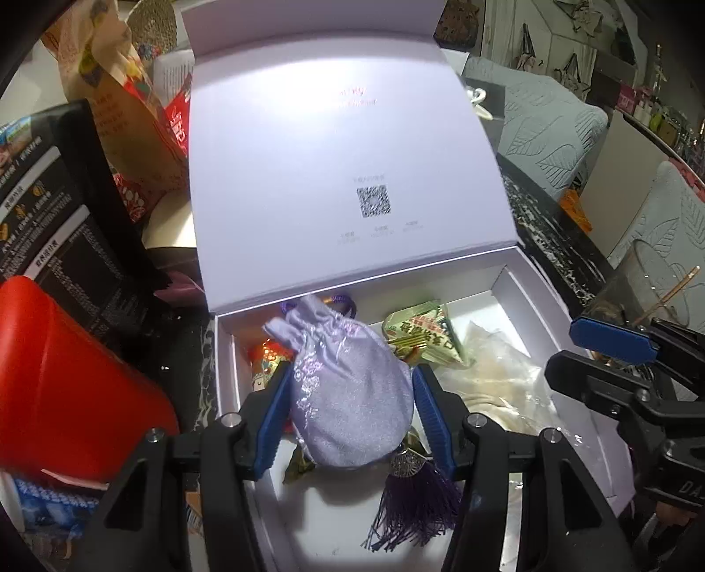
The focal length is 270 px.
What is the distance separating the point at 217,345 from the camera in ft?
0.444

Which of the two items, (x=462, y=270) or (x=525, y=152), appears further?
(x=525, y=152)

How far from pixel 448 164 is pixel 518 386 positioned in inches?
5.98

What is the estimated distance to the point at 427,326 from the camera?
0.165 metres

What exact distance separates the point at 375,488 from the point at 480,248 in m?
0.172

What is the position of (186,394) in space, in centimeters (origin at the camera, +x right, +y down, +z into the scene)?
(-12.6, 7.4, 17.1)

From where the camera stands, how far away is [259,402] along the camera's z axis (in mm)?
86

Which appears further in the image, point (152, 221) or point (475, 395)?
point (152, 221)

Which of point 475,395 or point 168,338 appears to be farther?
point 168,338

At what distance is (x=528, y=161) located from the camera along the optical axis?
17.44 inches

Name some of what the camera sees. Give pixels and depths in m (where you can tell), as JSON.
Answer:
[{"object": "lilac satin drawstring pouch", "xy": [339, 387], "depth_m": 0.093}, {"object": "open white gift box", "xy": [520, 299], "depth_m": 0.185}, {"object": "red container", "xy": [66, 379]}, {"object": "clear plastic bag", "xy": [498, 379]}, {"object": "green-and-white sachet", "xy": [421, 332], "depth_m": 0.163}]

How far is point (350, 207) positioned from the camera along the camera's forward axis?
154 millimetres

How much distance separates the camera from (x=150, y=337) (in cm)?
18.8

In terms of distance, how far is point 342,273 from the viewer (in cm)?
15.4

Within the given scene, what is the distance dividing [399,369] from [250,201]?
12.2 centimetres

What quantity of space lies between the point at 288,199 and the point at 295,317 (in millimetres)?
76

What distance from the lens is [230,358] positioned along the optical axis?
14.8 centimetres

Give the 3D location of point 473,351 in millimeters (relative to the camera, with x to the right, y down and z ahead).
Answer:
(78, 34, 157)
